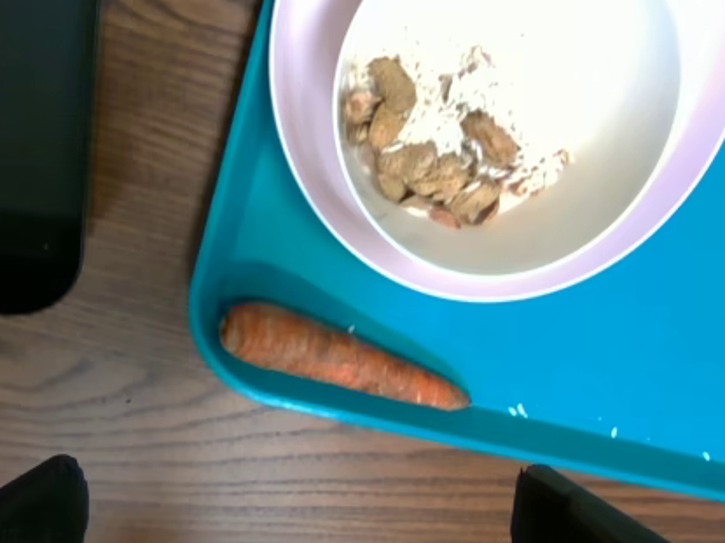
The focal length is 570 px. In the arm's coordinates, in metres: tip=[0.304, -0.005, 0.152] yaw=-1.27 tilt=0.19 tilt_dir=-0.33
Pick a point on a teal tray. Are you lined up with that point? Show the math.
Teal tray: at (675, 369)
Spot straight below the gripper: (259, 254)
Error right in the picture ≈ 0.212 m
Error up in the picture ≈ -0.064 m
Picture right, in the arm's axes = (cos(yaw), sin(yaw)) = (cos(-1.27), sin(-1.27)) = (0.296, -0.955)
Picture up, in the arm's axes = (-sin(yaw), cos(yaw)) = (0.955, 0.296)
Move = error right · picture right + error up · picture up = 0.212 · (0.296, -0.955) + (-0.064) · (0.955, 0.296) = (0.002, -0.221) m
Target = tip + move = (0.304, -0.005) + (0.002, -0.221) = (0.306, -0.226) m
Distance to move = √(0.002² + (-0.221)²) = 0.221 m
Lined up (within 0.02 m)? 0.221 ≥ 0.02, so no
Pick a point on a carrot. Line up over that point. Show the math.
Carrot: at (275, 339)
Spot straight below the gripper: (259, 254)
Error right in the picture ≈ 0.005 m
Error up in the picture ≈ -0.029 m
Picture right, in the arm's axes = (cos(yaw), sin(yaw)) = (cos(-1.27), sin(-1.27)) = (0.296, -0.955)
Picture up, in the arm's axes = (-sin(yaw), cos(yaw)) = (0.955, 0.296)
Move = error right · picture right + error up · picture up = 0.005 · (0.296, -0.955) + (-0.029) · (0.955, 0.296) = (-0.026, -0.013) m
Target = tip + move = (0.304, -0.005) + (-0.026, -0.013) = (0.278, -0.018) m
Distance to move = √((-0.026)² + (-0.013)²) = 0.029 m
Already lined up (within 0.02 m)? 0.029 ≥ 0.02, so no
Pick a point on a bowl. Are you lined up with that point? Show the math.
Bowl: at (678, 100)
Spot straight below the gripper: (259, 254)
Error right in the picture ≈ 0.142 m
Error up in the picture ≈ 0.066 m
Picture right, in the arm's axes = (cos(yaw), sin(yaw)) = (cos(-1.27), sin(-1.27)) = (0.296, -0.955)
Picture up, in the arm's axes = (-sin(yaw), cos(yaw)) = (0.955, 0.296)
Move = error right · picture right + error up · picture up = 0.142 · (0.296, -0.955) + 0.066 · (0.955, 0.296) = (0.105, -0.116) m
Target = tip + move = (0.304, -0.005) + (0.105, -0.116) = (0.409, -0.121) m
Distance to move = √(0.105² + (-0.116)²) = 0.156 m
Lined up (within 0.02 m)? 0.156 ≥ 0.02, so no
